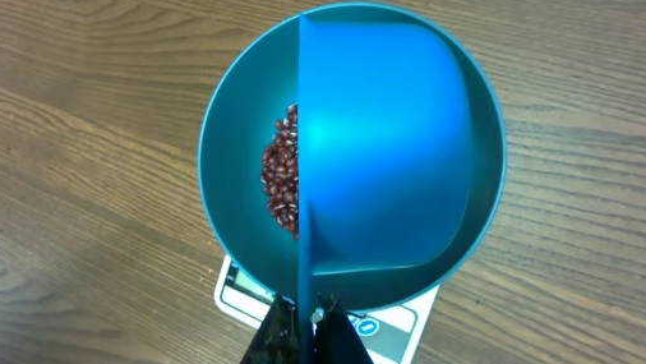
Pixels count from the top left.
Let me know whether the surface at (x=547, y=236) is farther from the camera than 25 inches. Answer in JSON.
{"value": false}

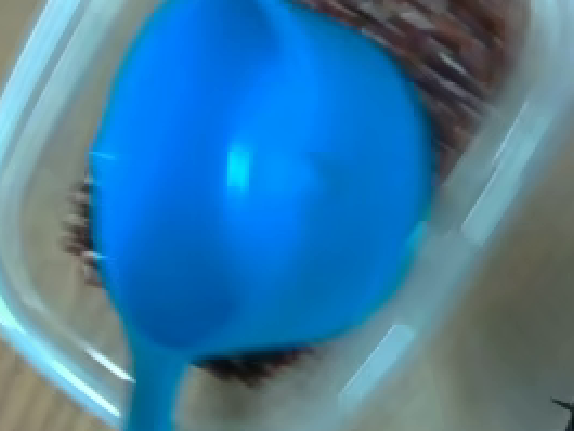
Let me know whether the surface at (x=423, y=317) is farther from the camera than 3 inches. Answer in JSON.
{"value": true}

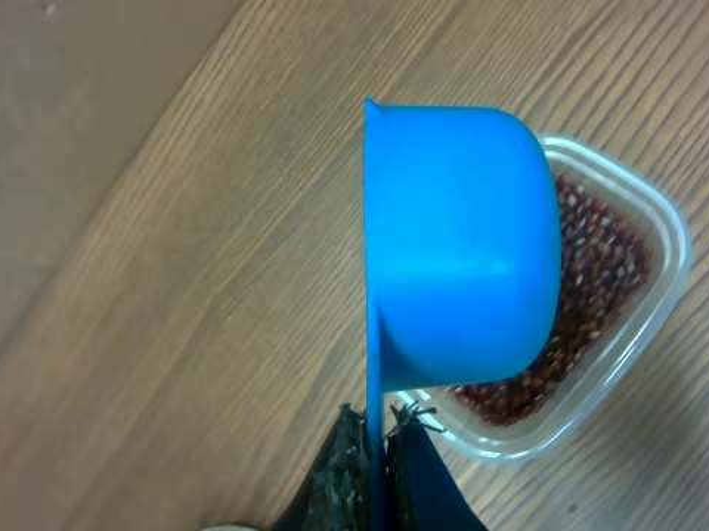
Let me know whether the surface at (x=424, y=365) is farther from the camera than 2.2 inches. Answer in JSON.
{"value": true}

